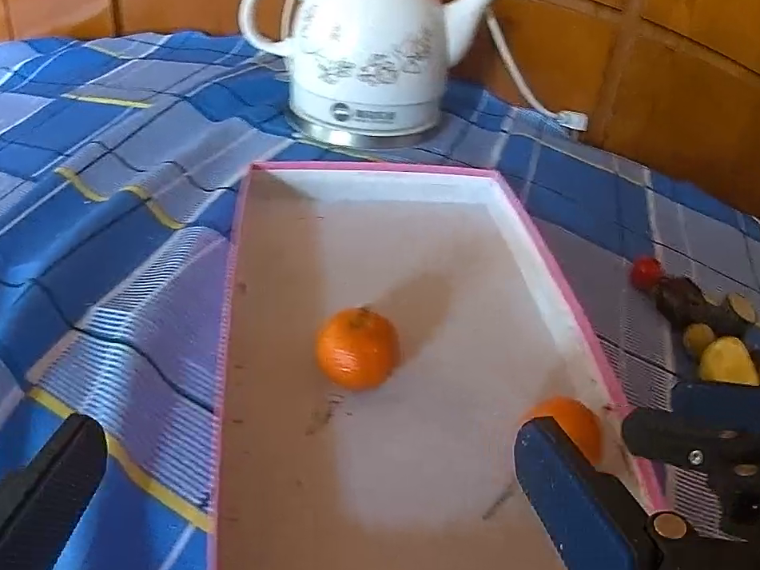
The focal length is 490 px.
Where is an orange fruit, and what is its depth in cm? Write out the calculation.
Location: (355, 349)
Edge pixels: (321, 328), (393, 368)
Apparent size = √((393 − 321)² + (368 − 328)²) = 82 px
Actual size ≈ 3.7 cm
Distance = focal length × actual size ÷ apparent size = 490 × 3.7 ÷ 82 = 22.1 cm
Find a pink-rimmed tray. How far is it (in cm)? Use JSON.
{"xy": [355, 536], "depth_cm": 17.8}
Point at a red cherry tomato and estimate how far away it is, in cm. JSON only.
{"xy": [643, 273], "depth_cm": 29.8}
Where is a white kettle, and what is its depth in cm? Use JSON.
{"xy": [373, 46], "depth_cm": 36.8}
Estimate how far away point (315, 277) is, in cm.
29.2
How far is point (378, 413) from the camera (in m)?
0.223
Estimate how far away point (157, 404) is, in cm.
21.7
